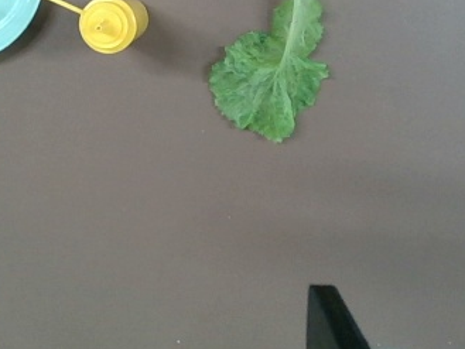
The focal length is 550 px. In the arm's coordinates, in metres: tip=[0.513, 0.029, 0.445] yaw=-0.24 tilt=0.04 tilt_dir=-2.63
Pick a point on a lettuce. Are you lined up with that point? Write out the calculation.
Lettuce: at (269, 71)
Spot straight below the gripper: (187, 94)
Error right in the picture ≈ 0.088 m
Error up in the picture ≈ 0.026 m
Picture right, in the arm's axes = (cos(yaw), sin(yaw)) = (cos(-0.24), sin(-0.24)) = (0.971, -0.238)
Picture up, in the arm's axes = (-sin(yaw), cos(yaw)) = (0.238, 0.971)
Move = error right × picture right + error up × picture up = 0.088 × (0.971, -0.238) + 0.026 × (0.238, 0.971) = (0.092, 0.004) m
Goal = tip + move = (0.513, 0.029) + (0.092, 0.004) = (0.605, 0.033) m
Distance to move = √(0.092² + 0.004²) = 0.092 m
Lined up (within 0.02 m)? 0.092 ≥ 0.02, so no
